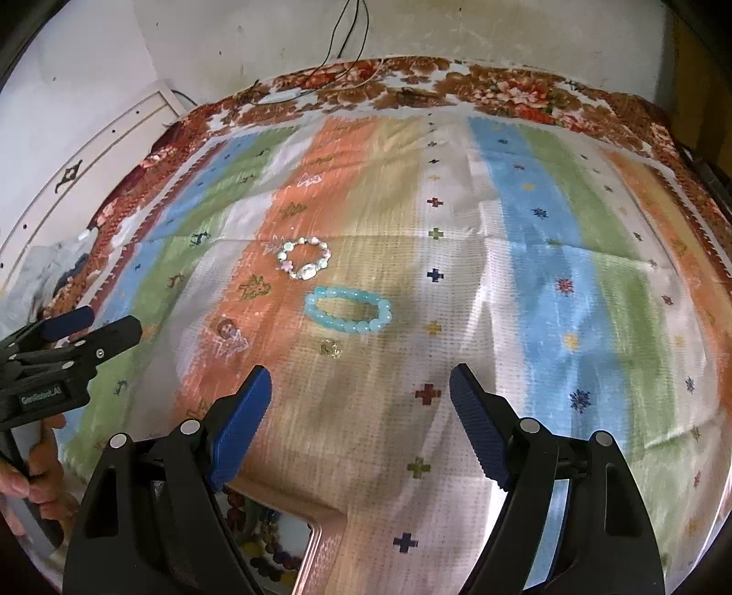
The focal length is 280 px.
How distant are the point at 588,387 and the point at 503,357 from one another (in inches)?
3.63

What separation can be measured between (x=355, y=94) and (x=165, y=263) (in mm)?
650

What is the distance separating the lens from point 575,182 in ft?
1.10

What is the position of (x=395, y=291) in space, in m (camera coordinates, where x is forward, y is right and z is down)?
(0.265, 0.029, -0.008)

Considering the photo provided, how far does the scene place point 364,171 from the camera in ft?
1.31

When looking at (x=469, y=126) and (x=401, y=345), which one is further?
(x=469, y=126)

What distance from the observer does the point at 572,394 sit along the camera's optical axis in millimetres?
182

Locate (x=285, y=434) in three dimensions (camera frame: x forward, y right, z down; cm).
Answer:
(20.0, -6.3, 10.7)

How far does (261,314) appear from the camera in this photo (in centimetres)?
27.3

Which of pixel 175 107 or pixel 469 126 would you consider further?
pixel 175 107

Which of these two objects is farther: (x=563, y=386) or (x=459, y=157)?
(x=459, y=157)

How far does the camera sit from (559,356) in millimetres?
202

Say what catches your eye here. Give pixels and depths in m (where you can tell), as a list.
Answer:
- ring (225, 327)
- pink-rimmed box (320, 536): 0.103 m
- turquoise bracelet (362, 326)
- pearl bracelet (308, 273)

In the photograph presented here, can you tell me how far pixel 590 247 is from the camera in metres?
0.26

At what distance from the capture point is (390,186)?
1.192ft

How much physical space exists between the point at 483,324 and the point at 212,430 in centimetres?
22.1

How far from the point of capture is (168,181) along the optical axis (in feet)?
1.79

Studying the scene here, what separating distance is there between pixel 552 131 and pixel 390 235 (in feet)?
1.75
